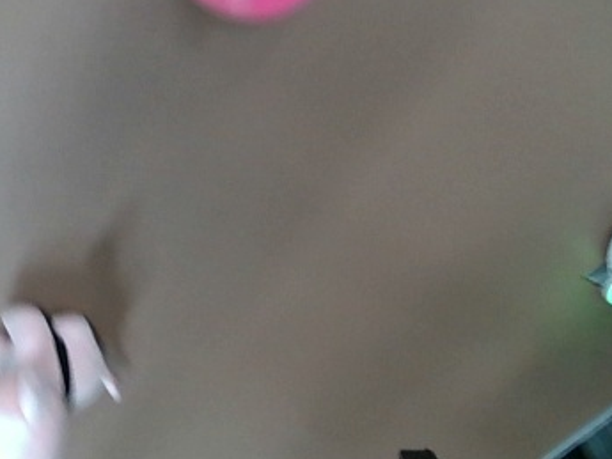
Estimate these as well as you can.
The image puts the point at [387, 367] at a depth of 81.4 cm.
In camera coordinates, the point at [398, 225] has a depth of 69.0 cm.
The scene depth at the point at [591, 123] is 64.6 cm.
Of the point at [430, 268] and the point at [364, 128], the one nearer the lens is the point at [364, 128].
